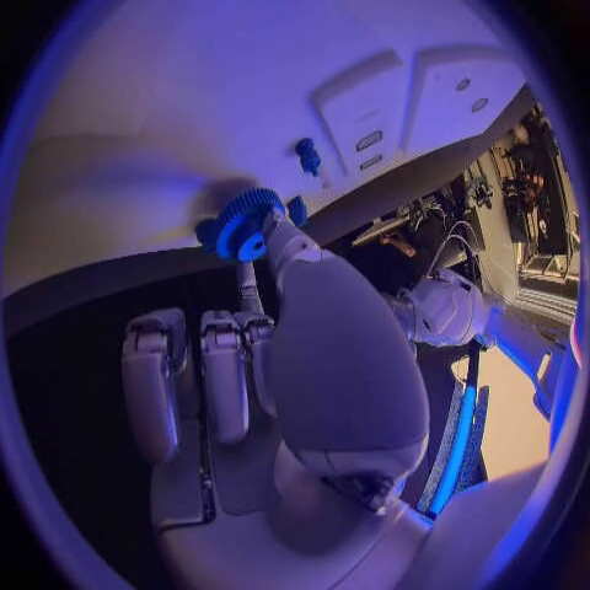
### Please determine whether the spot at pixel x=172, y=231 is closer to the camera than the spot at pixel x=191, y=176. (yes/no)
No

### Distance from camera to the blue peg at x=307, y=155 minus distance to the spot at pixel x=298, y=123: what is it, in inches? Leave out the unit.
0.8

